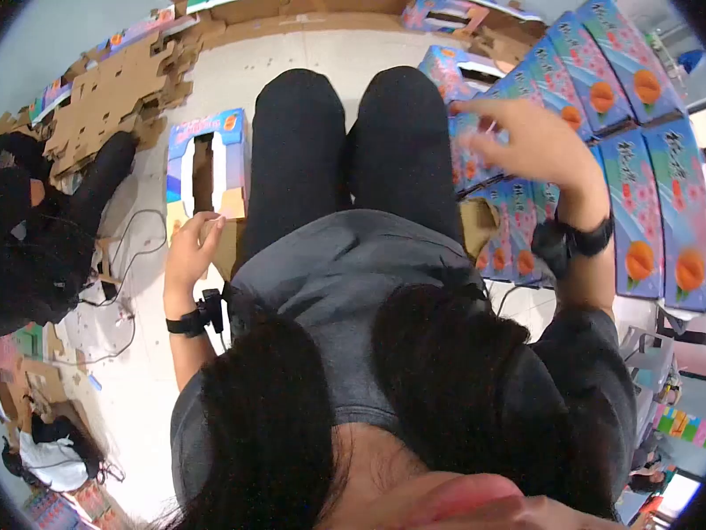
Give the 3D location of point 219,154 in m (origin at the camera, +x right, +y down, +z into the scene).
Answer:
(-0.383, -0.315, 0.660)

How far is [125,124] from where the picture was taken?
62.8 cm

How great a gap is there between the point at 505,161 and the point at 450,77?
684 mm

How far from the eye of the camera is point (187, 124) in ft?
2.103

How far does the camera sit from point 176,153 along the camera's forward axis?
2.088ft

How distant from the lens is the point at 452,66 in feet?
2.106

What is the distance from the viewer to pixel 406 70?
0.337 metres

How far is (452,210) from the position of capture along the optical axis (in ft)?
1.292

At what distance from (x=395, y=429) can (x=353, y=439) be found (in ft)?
0.104

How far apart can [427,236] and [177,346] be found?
0.409 meters

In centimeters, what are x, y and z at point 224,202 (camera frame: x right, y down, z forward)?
(-34.7, -16.7, 65.8)

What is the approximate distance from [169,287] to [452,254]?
0.426 m

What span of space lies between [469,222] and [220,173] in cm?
64.1

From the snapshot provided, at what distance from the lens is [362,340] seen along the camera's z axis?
0.213 meters

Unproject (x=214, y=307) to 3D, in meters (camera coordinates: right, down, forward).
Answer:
(-0.220, 0.068, 0.388)

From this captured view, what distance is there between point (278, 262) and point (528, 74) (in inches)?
24.87

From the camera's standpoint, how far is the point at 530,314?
1043mm

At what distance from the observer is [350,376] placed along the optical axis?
0.189m
